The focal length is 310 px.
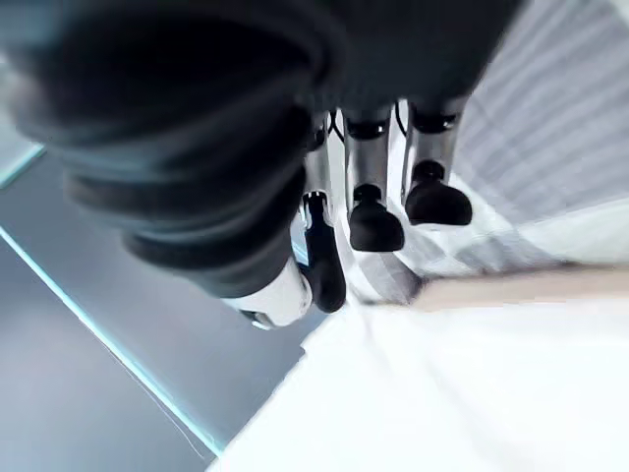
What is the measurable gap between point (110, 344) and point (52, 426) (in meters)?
0.356

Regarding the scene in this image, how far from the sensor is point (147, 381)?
1.180m

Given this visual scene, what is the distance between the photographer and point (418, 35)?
6.7cm

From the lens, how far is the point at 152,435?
3.907ft

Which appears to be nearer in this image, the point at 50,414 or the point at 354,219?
the point at 354,219

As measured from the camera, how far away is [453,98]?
0.095 m

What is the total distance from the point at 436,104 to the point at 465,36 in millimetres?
37

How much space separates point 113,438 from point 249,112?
4.898 feet

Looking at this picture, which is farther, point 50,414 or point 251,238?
point 50,414

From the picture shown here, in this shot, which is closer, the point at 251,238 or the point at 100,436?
the point at 251,238

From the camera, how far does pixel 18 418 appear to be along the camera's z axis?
1119 millimetres

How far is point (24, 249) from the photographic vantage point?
3.813ft

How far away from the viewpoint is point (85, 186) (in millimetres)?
73

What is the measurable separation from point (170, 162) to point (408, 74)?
61 millimetres

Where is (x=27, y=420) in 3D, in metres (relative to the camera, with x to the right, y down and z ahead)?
(-0.997, 0.619, 1.124)

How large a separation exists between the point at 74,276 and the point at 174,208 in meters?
1.388

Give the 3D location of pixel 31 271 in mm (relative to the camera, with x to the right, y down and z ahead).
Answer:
(-998, 78, 1158)

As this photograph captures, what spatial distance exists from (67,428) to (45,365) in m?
0.246

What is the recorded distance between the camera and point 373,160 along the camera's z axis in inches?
5.57

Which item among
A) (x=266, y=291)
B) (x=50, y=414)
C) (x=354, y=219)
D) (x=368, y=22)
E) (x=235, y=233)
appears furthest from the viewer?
(x=50, y=414)

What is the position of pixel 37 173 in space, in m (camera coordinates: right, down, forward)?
(-0.998, -0.295, 1.183)

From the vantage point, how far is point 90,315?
1.181 m

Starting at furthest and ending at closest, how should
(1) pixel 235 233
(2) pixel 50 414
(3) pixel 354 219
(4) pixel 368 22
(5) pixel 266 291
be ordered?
(2) pixel 50 414
(3) pixel 354 219
(5) pixel 266 291
(1) pixel 235 233
(4) pixel 368 22
